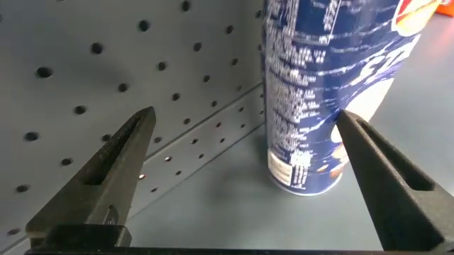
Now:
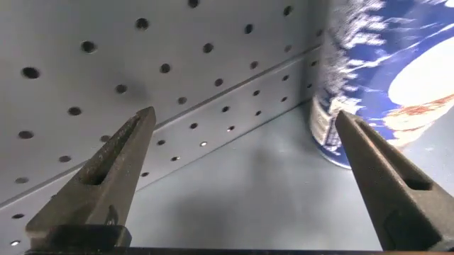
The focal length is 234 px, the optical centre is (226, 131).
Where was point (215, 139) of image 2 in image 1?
[187, 169]
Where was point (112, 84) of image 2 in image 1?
[100, 135]
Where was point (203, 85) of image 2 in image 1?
[174, 125]
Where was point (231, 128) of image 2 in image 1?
[200, 156]
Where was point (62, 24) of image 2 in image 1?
[62, 96]
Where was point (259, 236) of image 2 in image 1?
[235, 245]
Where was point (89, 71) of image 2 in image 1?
[81, 128]
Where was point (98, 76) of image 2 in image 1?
[89, 130]
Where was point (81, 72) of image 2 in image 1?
[75, 129]
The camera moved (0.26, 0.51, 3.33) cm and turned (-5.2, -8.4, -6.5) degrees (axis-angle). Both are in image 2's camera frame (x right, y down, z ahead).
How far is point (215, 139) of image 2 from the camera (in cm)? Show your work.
In image 1: (187, 169)
Lens distortion: small
With the camera's turn undone = (187, 169) rotated by (5.2, 8.4, 6.5) degrees = (219, 144)
Parallax in y = 144 − 139 = 5 px, too small to triangulate
Depth by eye ≈ 18.4 cm
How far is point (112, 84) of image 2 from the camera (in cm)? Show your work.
In image 1: (100, 135)
Lens distortion: small
With the camera's turn undone = (100, 135) rotated by (5.2, 8.4, 6.5) degrees = (142, 103)
Parallax in x = 142 − 112 = 30 px
Pixels from centre = 142 − 226 = -84 px
Depth = (focal length × move right − pixels from centre × move ahead) / parallax = (234 × 0.26 − (-84) × 3.33) / 30 = (60.84 − (-279.72)) / 30 = 340.56 / 30 = 11.4 cm
